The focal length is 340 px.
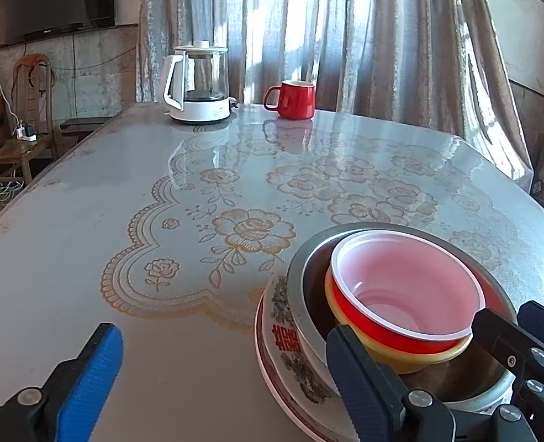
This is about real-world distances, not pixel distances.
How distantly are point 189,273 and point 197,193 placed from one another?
0.16 m

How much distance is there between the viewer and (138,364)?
211 millimetres

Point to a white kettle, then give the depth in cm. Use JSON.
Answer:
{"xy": [199, 83], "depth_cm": 65.4}

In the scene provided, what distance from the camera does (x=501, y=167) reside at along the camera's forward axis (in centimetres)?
167.8

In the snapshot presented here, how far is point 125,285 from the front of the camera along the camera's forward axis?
27.5cm

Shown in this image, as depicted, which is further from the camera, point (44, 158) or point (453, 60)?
point (44, 158)

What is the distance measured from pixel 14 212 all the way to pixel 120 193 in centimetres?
15.2

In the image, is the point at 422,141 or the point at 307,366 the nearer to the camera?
the point at 307,366

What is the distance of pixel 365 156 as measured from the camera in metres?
0.62

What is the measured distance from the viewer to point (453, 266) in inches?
9.07

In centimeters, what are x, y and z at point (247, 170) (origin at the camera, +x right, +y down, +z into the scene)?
(-3.6, -7.6, 50.9)

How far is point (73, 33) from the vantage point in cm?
161.7

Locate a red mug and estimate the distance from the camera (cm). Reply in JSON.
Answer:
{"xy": [291, 99], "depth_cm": 75.2}

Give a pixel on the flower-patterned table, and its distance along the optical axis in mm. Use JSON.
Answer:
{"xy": [60, 291], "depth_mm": 255}

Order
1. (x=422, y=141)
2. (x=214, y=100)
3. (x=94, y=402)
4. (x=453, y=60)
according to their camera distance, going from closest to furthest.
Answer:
(x=94, y=402) → (x=214, y=100) → (x=422, y=141) → (x=453, y=60)

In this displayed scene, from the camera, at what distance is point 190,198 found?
0.42m

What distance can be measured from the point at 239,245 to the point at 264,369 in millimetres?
169

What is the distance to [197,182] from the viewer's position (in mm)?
459

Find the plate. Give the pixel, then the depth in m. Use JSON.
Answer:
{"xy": [282, 336], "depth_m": 0.205}

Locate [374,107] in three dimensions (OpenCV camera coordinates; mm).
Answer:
(603, -646, 1810)
